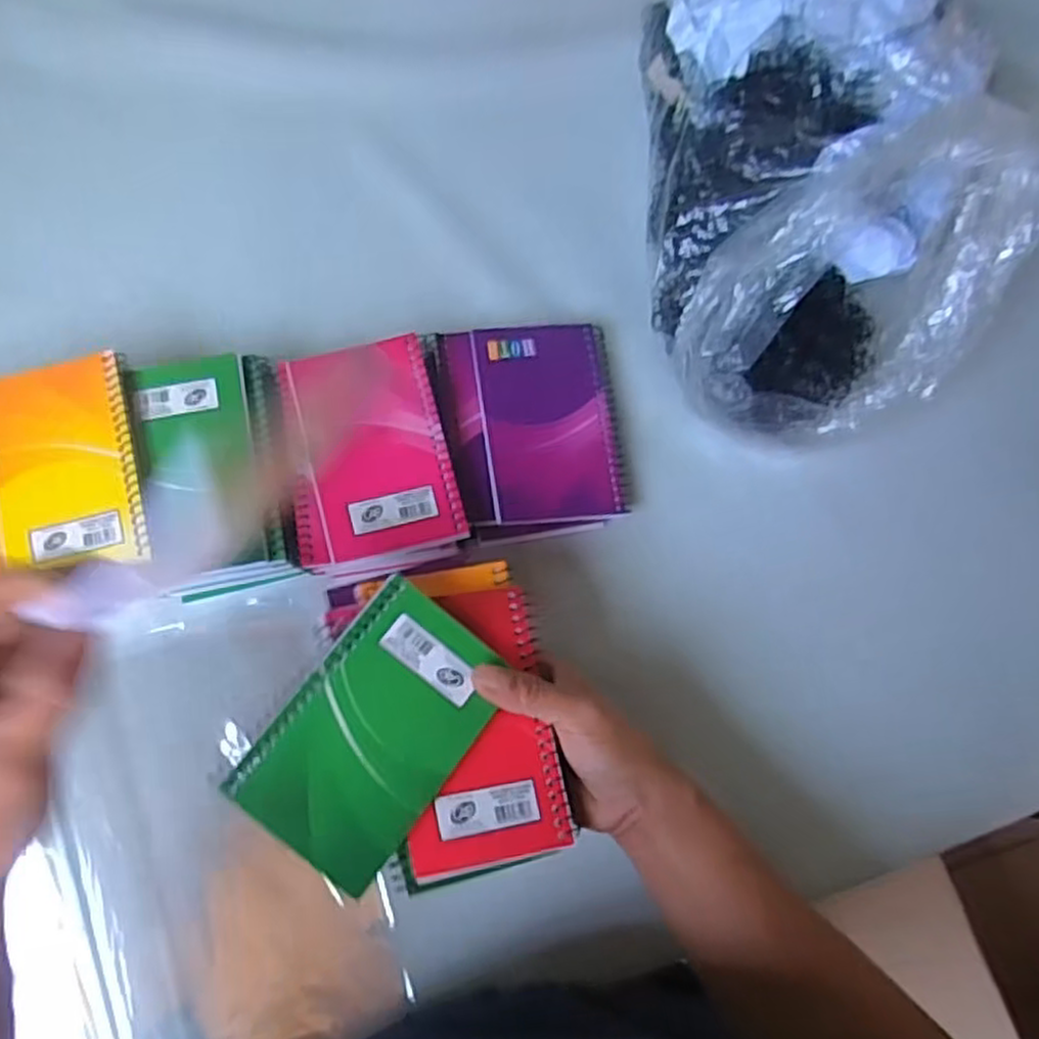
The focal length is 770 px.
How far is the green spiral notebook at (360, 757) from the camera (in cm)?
35.8
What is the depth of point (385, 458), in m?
0.46
